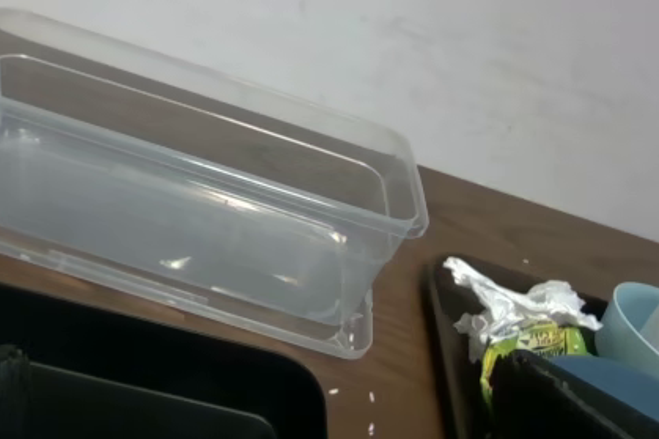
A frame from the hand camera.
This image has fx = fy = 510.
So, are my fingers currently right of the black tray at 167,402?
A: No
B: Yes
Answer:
B
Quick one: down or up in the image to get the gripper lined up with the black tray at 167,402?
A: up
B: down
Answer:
B
